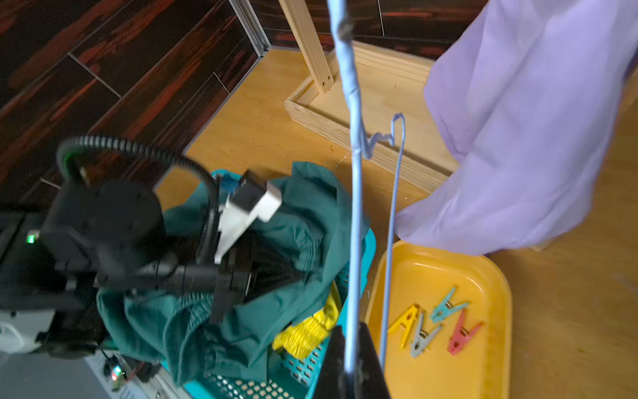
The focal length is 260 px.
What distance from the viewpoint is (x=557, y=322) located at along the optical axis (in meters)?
0.307

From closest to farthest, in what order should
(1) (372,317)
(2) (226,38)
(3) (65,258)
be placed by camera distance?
(3) (65,258), (1) (372,317), (2) (226,38)

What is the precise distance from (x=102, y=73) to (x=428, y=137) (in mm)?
735

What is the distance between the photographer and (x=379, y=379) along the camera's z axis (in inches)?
2.57

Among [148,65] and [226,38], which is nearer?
[148,65]

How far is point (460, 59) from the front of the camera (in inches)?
17.37

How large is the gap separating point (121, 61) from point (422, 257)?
77.6 cm

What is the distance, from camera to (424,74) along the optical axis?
0.534m

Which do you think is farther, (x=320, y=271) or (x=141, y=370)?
(x=141, y=370)

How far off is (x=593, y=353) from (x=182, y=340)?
1.633ft

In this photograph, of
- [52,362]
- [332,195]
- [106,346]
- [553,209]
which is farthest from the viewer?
[52,362]

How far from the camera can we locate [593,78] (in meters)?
0.094

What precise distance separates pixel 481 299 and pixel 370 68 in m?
0.536

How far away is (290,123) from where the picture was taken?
0.652 meters

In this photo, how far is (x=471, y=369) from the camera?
0.315 m

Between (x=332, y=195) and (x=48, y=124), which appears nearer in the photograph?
(x=332, y=195)

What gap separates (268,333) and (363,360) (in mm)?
324

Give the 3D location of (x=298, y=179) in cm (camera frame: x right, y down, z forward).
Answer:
(-2.8, -2.9, 39.0)

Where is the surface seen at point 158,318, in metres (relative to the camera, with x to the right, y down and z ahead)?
(-0.203, 0.141, 0.353)

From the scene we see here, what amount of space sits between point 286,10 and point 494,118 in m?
0.481

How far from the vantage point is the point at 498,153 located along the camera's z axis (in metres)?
0.151

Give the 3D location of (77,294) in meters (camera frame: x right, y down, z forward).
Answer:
(-0.225, 0.082, 0.266)

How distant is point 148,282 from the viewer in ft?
0.852
